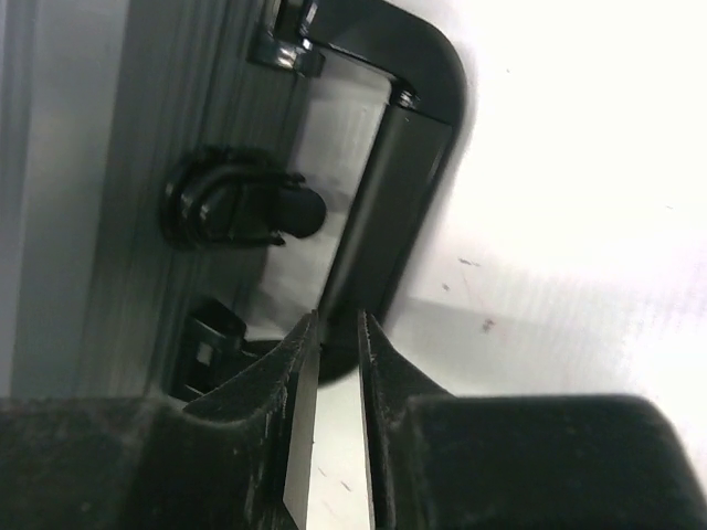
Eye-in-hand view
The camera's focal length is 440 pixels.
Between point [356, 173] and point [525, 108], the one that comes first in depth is point [525, 108].
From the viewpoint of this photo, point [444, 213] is 16.0 cm away.
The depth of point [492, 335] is 16.2 cm.
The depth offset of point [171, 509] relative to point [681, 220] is -9.5 cm.
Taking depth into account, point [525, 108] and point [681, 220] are 5.9 cm apart.
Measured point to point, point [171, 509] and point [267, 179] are 11.3 cm apart.
